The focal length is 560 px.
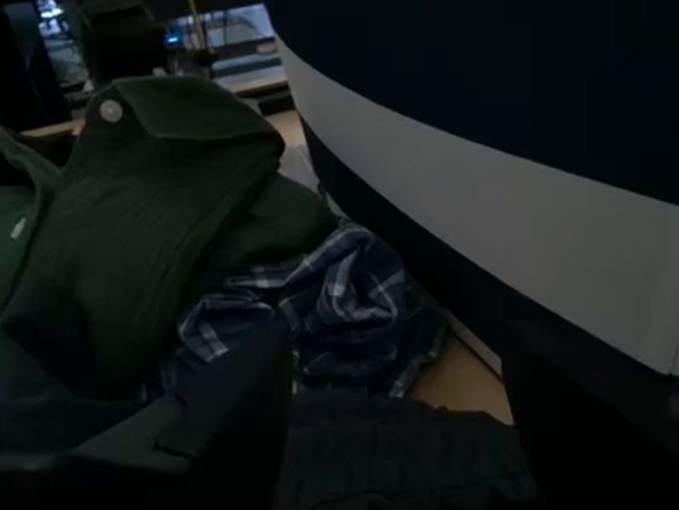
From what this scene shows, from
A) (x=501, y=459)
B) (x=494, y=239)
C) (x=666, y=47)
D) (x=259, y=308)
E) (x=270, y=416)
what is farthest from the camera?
(x=259, y=308)

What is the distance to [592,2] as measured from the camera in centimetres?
13.1

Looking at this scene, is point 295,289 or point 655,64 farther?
point 295,289

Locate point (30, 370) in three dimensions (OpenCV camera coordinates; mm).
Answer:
(-107, 40, 191)

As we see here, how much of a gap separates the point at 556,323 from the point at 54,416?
0.591 feet

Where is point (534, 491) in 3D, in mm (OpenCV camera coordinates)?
(56, 68, 160)

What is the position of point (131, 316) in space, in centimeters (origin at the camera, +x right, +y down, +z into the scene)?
(-9.7, 2.9, 25.9)

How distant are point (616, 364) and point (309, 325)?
5.78 inches

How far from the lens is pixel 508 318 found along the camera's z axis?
24.7 cm

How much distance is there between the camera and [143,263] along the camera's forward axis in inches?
10.50

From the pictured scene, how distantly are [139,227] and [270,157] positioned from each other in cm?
8.4

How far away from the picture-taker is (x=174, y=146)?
0.30 meters

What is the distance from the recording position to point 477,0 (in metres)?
0.16

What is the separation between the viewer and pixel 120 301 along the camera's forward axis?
0.850ft

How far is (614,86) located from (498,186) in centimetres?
6.5

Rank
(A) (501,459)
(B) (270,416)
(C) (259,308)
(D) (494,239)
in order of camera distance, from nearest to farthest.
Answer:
(B) (270,416)
(A) (501,459)
(D) (494,239)
(C) (259,308)

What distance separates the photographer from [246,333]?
26.7 cm

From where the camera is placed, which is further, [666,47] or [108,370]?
[108,370]

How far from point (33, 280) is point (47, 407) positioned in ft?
0.29

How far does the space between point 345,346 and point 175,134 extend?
0.14 metres

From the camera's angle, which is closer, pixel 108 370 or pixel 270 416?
pixel 270 416

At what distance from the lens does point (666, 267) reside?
155mm

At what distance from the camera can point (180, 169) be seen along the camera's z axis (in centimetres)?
29.3
